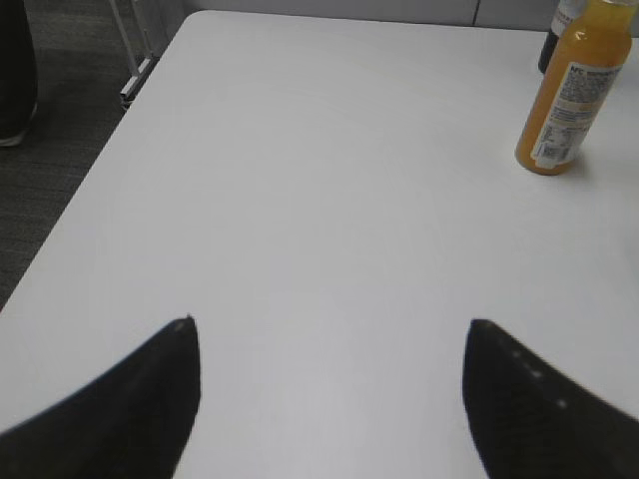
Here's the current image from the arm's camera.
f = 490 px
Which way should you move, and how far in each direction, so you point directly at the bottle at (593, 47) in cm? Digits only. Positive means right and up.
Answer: +20.7, +6.8
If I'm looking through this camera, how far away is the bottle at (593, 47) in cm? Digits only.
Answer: 38.5
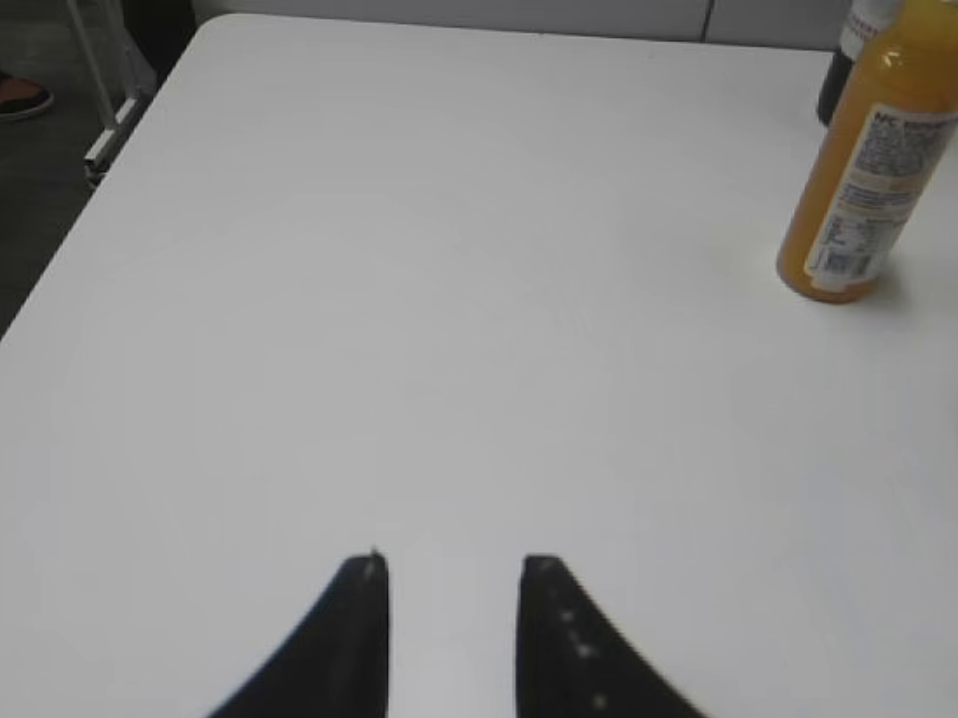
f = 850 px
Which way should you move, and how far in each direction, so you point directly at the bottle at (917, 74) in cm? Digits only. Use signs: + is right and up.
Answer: +20.9, +7.2
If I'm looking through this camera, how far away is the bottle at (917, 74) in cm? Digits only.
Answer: 38.2
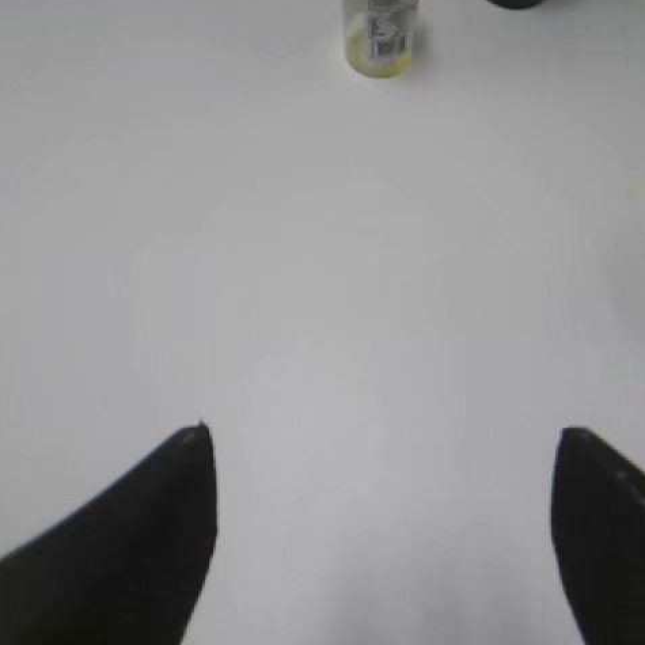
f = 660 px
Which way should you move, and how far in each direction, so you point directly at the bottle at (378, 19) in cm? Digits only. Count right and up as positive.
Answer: +0.0, +9.2
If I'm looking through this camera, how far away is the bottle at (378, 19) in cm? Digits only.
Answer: 45.0
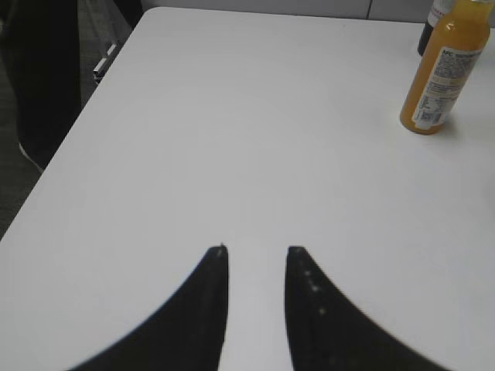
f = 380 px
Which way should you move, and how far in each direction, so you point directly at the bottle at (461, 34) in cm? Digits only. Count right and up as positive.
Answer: +20.8, +7.0
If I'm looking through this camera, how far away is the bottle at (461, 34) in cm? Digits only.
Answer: 38.4
